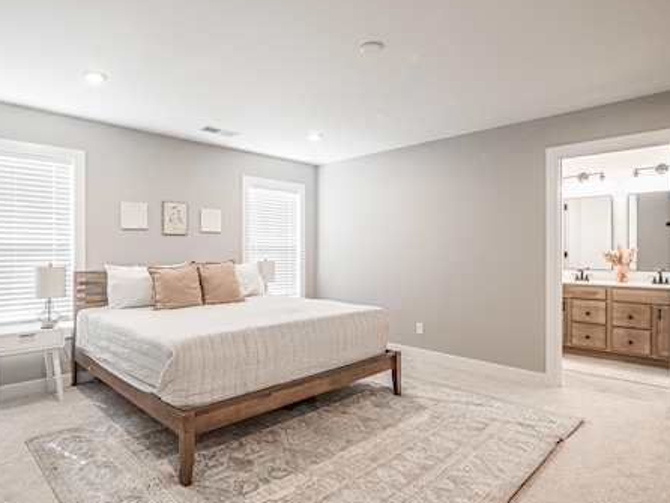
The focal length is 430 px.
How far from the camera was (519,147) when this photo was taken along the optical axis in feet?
14.3

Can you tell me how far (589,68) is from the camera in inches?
122

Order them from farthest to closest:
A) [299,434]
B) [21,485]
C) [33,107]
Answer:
[33,107], [299,434], [21,485]

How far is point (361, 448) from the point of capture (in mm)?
2771

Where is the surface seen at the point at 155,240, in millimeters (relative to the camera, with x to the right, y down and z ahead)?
(-1987, -116, 4536)

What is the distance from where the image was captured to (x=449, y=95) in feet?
11.8

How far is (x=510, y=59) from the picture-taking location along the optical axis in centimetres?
293

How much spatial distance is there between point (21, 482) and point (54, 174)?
2.71 m

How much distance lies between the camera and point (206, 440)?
9.17 ft

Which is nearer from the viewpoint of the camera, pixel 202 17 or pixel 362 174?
pixel 202 17

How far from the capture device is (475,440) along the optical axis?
2.93 metres

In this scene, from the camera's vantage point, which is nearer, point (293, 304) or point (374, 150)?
point (293, 304)

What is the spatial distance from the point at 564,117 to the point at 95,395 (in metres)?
4.94

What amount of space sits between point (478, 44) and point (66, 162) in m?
3.69

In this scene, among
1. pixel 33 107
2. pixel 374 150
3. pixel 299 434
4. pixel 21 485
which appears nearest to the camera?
pixel 21 485

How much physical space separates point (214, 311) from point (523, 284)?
2.99 m

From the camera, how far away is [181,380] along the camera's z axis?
2.40 meters

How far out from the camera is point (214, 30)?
2.43m

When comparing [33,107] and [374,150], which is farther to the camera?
[374,150]

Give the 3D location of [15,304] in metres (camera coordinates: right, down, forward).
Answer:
(-2.85, 0.47, 3.59)

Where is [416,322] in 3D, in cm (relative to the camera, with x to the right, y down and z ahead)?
(95, 84, 515)

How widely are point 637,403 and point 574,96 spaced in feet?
8.60

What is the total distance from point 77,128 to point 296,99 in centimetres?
219
